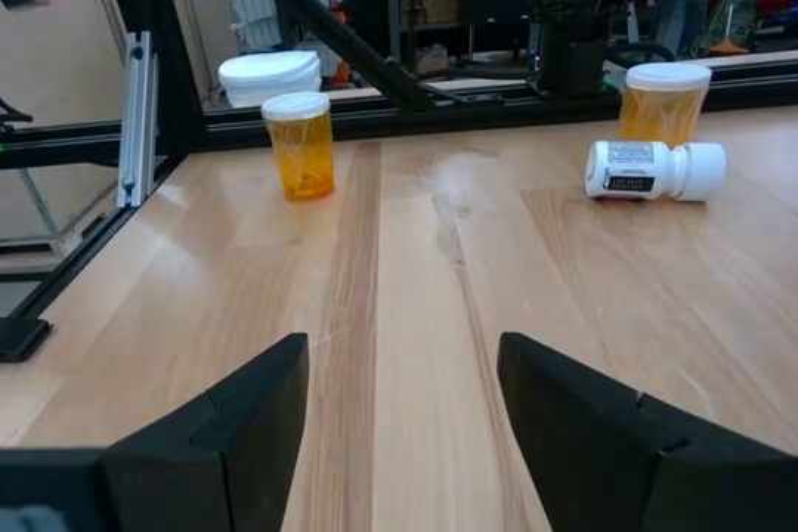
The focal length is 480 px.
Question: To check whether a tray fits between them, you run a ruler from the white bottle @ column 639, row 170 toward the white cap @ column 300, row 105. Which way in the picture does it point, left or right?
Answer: left

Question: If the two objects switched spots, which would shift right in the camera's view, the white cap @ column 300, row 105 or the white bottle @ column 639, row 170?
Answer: the white cap

